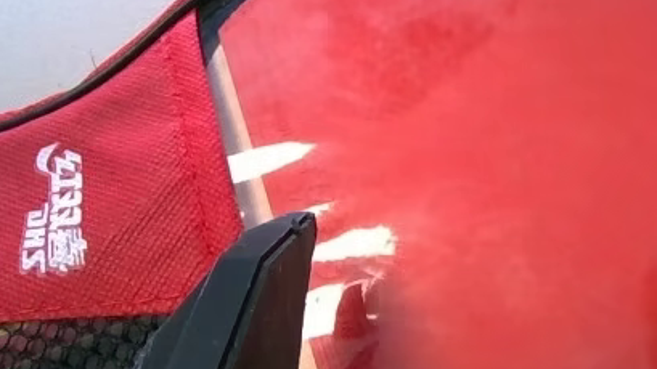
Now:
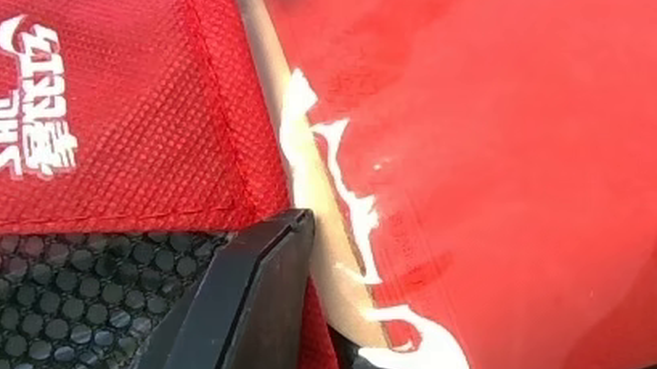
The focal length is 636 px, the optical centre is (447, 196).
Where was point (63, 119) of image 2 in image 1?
[78, 226]
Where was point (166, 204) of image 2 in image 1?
[151, 292]
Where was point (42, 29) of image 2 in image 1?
[70, 153]
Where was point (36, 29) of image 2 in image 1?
[65, 153]
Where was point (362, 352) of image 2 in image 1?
out of view
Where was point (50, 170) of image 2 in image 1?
[65, 268]
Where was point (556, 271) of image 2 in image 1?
[478, 351]
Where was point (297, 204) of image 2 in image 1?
hidden
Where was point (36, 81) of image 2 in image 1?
[61, 195]
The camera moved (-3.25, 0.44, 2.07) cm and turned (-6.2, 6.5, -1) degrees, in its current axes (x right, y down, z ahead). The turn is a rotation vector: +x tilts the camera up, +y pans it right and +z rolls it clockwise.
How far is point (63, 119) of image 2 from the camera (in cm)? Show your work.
In image 1: (78, 226)
Lens distortion: small
With the camera's turn undone = (78, 226) rotated by (6.2, -6.5, 1) degrees = (-26, 149)
Shift in x = -26 - 63 = -89 px
Pixels from centre = -26 - 447 = -473 px
Depth = (focal length * move right - pixels from centre * move ahead) / shift = (636 * (-3.25) - (-473) * 2.07) / (-89) = (-2067 - (-979.11)) / (-89) = -1087.89 / (-89) = 12.2 cm
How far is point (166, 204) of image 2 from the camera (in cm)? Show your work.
In image 1: (151, 292)
Lens distortion: small
With the camera's turn undone = (151, 292) rotated by (6.2, -6.5, 1) degrees = (60, 220)
Shift in x = 60 - 166 = -106 px
Pixels from centre = 60 - 447 = -387 px
Depth = (focal length * move right - pixels from centre * move ahead) / shift = (636 * (-3.25) - (-387) * 2.07) / (-106) = (-2067 - (-801.09)) / (-106) = -1265.91 / (-106) = 11.9 cm
